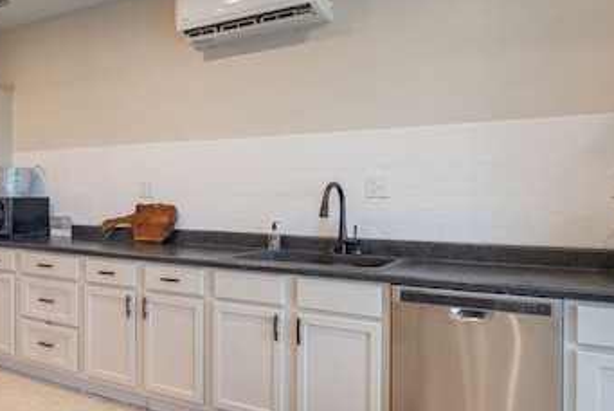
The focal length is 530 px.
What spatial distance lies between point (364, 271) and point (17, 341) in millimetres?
2392

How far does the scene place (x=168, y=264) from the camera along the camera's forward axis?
105 inches

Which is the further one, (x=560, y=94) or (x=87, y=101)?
(x=87, y=101)

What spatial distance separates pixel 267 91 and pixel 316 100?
324 millimetres

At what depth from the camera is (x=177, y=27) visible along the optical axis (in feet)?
10.4

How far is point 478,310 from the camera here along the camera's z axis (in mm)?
2089

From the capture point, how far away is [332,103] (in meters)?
3.00

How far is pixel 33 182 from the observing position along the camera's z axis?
4015 millimetres

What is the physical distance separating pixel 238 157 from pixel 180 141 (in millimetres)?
471

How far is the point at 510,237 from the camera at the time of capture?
263 cm

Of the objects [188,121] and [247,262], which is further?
[188,121]

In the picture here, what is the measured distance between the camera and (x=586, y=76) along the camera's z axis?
2.53 m

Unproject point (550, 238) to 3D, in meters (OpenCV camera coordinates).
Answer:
(1.07, 0.15, 2.57)

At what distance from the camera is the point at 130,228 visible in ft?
11.7

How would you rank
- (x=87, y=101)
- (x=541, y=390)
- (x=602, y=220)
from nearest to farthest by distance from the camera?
(x=541, y=390) → (x=602, y=220) → (x=87, y=101)

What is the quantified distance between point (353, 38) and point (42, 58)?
8.57 feet

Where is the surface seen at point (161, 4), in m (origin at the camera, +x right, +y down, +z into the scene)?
(-0.99, -1.35, 3.51)

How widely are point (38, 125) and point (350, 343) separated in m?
3.18

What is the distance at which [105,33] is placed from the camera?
3.73m

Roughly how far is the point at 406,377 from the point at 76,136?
9.81 feet

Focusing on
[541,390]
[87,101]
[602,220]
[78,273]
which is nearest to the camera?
[541,390]

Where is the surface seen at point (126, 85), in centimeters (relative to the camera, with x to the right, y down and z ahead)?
(-128, -85, 363)
